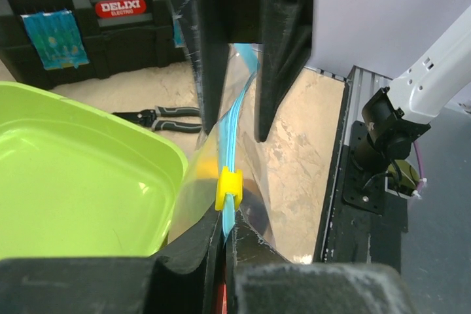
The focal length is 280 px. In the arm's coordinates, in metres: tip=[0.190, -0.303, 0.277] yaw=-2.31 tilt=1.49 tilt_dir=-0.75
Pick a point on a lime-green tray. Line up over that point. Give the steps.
Lime-green tray: pixel (72, 176)
Going straight down, the gripper lands at: (228, 204)
Gap right in the image ~ -0.220 m
Gap up in the image ~ 0.162 m
Image right, in the arm's axes = (cos(yaw), sin(yaw)) = (cos(-2.31), sin(-2.31)) = (-0.674, -0.739)
Image up, in the arm's axes = (-sin(yaw), cos(yaw)) = (0.739, -0.674)
Move = gap right * image right + gap up * image up = -0.220 * (-0.674, -0.739) + 0.162 * (0.739, -0.674) = (0.268, 0.053) m
Target = tip + move = (0.190, -0.303) + (0.268, 0.053) = (0.458, -0.250) m
Length of the move = sqrt(0.268**2 + 0.053**2) = 0.273 m
Already lined up (within 0.02 m)? 0.273 >= 0.02, so no
